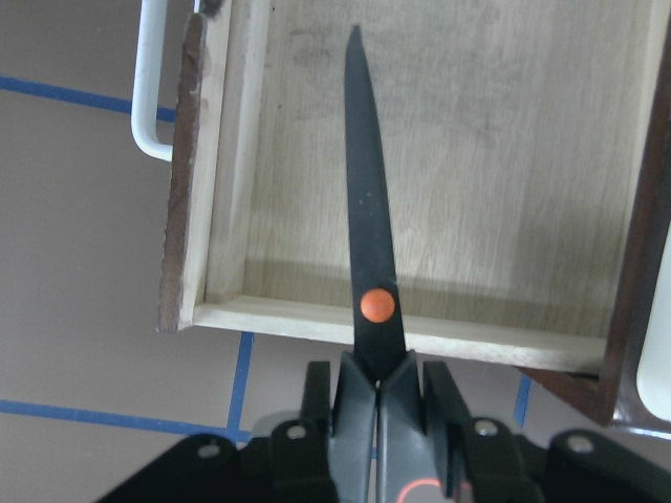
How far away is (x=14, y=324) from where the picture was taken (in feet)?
1.19

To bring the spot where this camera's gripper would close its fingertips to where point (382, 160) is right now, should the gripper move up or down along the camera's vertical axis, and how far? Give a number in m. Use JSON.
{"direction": "up", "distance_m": 0.087}

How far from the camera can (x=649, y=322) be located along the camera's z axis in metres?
0.19

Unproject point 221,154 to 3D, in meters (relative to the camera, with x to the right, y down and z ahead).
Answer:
(-0.058, -0.047, 0.239)

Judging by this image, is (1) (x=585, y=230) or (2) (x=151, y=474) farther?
(1) (x=585, y=230)

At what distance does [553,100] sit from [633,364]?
0.488ft

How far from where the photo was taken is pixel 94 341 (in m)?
0.37

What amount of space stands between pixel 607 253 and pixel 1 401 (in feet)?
1.41

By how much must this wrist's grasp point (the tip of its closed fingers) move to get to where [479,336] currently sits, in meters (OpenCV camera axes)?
(0.056, -0.017, 0.074)

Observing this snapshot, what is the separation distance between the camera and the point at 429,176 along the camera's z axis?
10.59 inches

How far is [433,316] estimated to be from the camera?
269 mm

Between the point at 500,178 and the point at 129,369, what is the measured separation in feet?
0.99

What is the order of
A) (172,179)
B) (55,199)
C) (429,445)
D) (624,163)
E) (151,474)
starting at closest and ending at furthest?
(151,474), (429,445), (172,179), (624,163), (55,199)

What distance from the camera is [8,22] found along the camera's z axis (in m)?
0.35

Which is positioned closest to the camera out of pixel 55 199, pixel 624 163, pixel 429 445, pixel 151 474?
pixel 151 474

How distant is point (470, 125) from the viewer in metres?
0.27

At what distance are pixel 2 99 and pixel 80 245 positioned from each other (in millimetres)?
121

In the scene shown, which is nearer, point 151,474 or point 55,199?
point 151,474

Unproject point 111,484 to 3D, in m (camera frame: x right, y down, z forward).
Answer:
(-0.176, 0.181, 0.373)

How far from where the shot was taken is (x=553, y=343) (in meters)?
0.24

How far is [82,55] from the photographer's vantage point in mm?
361

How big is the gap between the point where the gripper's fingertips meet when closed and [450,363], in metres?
0.25

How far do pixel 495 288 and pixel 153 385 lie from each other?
0.27 meters

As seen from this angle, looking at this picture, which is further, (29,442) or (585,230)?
(29,442)

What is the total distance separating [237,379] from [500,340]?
0.22 metres

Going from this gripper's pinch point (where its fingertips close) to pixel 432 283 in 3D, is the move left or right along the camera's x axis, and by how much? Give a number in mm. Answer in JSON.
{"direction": "right", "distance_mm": 39}

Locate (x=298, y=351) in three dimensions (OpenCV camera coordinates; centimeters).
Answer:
(-3.3, 8.0, 38.5)
